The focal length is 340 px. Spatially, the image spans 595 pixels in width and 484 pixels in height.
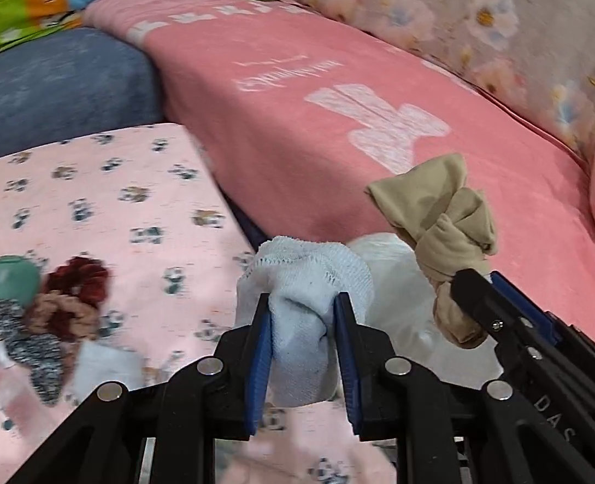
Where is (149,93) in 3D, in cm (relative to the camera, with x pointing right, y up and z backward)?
(-35.6, 34.7, -69.3)

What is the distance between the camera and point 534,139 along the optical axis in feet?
2.369

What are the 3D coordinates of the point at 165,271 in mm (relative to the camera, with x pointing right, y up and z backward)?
(-137, -32, -330)

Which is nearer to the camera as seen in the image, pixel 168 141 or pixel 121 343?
pixel 121 343

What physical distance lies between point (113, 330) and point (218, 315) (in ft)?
0.344

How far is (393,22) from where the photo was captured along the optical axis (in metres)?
0.873

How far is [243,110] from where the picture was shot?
0.521 m

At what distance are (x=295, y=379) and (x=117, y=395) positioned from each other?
0.220 feet

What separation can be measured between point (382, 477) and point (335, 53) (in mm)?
828

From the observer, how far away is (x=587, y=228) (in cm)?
52.6

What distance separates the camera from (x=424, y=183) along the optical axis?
7.21 inches

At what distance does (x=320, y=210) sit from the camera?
20.52 inches

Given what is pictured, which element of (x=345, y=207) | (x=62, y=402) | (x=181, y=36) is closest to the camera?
(x=62, y=402)

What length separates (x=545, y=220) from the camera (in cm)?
50.1

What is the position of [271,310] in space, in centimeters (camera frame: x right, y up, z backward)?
(-0.8, -2.3, -11.0)

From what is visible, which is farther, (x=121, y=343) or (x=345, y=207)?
(x=345, y=207)

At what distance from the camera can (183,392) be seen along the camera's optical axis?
0.224 feet

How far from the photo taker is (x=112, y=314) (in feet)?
0.933

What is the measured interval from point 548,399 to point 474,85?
1043 millimetres

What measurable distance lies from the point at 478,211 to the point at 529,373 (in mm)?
97

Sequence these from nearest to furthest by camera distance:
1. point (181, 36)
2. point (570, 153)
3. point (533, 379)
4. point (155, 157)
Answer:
1. point (533, 379)
2. point (155, 157)
3. point (181, 36)
4. point (570, 153)

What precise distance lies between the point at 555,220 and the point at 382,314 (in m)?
0.391

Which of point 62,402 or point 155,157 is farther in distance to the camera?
point 155,157
